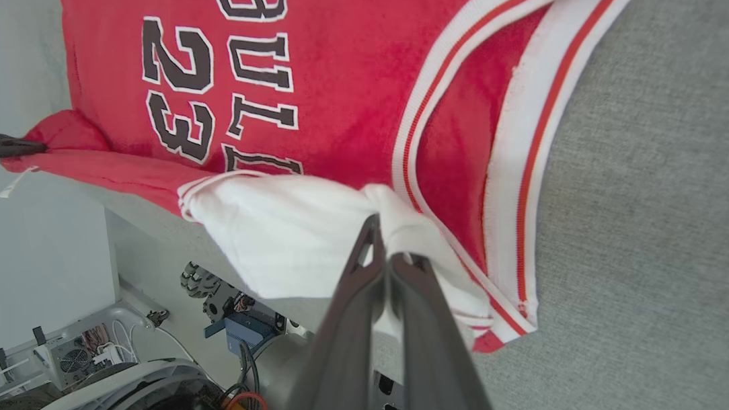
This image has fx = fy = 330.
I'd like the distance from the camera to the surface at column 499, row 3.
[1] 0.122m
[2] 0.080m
1
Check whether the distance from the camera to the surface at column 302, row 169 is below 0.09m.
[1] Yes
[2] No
2
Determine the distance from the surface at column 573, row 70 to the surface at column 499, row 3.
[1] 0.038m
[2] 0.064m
1
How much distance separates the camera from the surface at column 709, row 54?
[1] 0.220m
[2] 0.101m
2
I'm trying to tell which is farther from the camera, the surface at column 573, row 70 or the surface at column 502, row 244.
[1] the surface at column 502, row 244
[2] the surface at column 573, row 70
1
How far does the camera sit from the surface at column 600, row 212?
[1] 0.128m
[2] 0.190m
1
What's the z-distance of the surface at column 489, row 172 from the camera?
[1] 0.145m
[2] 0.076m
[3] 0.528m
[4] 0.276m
1
